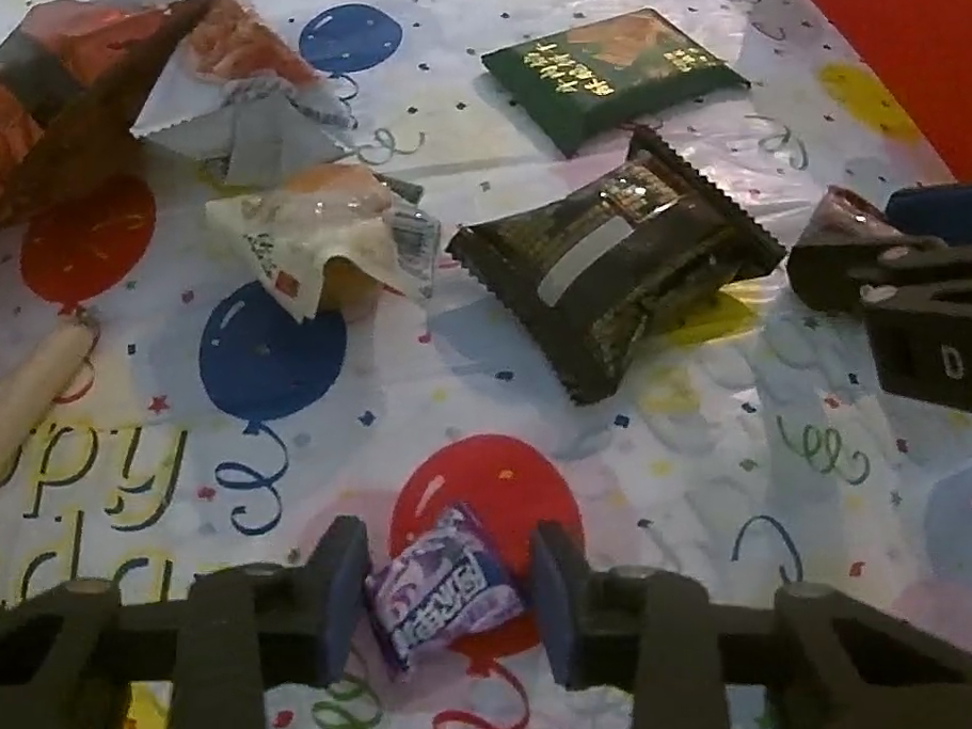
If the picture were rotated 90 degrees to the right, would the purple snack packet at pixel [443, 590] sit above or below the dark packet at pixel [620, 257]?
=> above
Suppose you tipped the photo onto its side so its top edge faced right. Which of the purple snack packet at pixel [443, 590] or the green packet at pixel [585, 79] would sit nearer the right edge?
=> the green packet
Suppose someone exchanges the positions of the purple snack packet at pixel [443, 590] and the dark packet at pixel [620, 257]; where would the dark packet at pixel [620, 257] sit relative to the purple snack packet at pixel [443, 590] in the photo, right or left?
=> left
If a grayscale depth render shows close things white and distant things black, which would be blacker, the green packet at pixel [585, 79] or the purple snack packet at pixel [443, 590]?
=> the green packet
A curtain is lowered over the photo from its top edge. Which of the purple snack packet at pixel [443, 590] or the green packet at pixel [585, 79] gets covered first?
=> the green packet
